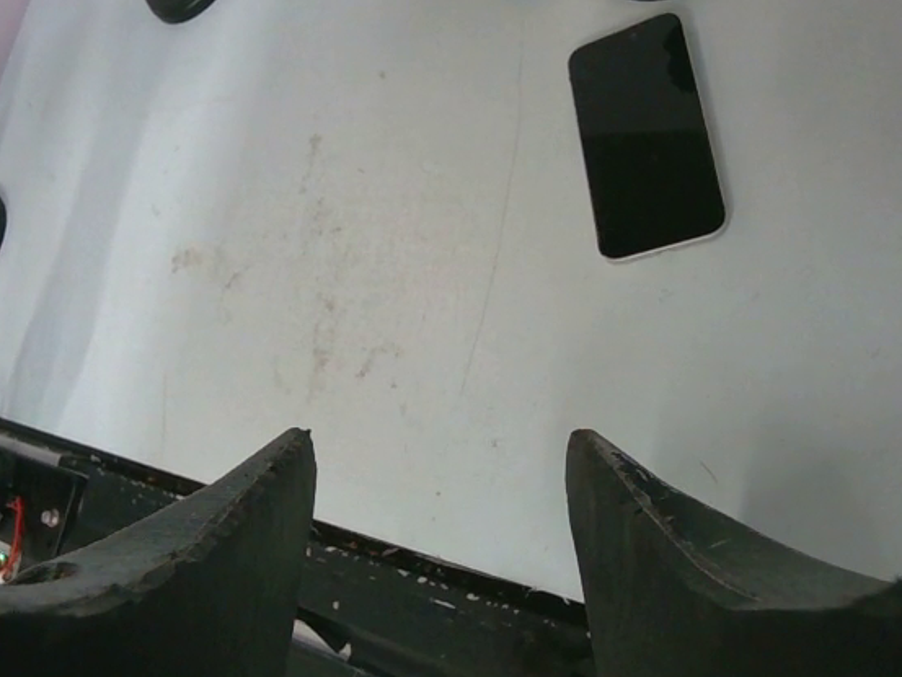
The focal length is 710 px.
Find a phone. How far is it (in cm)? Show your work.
Position in the image: (640, 113)
Endpoints: (583, 150), (704, 123)
Size in pixels = sqrt((704 - 583)**2 + (150 - 123)**2) = 124 px
True size ~ 6.9 cm
Distance from the camera = focal length * true size / size in pixels = 710 * 6.9 / 124 = 39.5 cm
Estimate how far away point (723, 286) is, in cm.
36.9
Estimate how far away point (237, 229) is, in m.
0.55
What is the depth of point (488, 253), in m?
0.44
